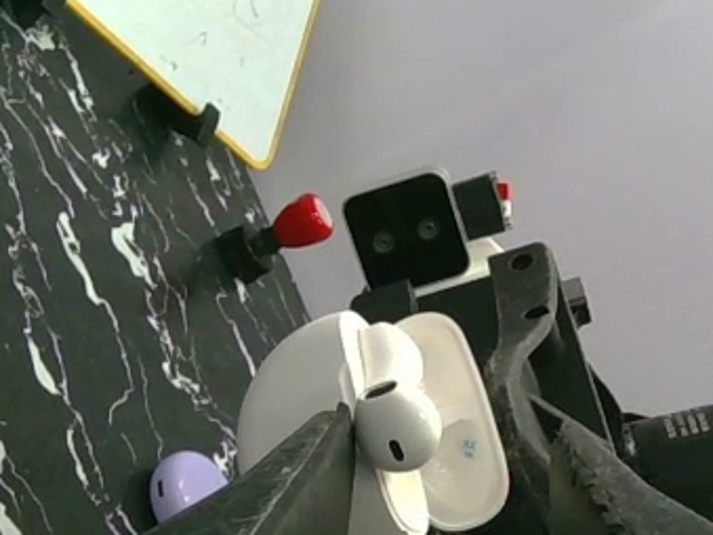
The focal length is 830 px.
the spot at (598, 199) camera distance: 677 millimeters.
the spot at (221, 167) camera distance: 682 millimeters.
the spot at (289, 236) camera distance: 598 millimeters.
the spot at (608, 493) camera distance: 99 millimeters.
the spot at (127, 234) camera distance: 494 millimeters.
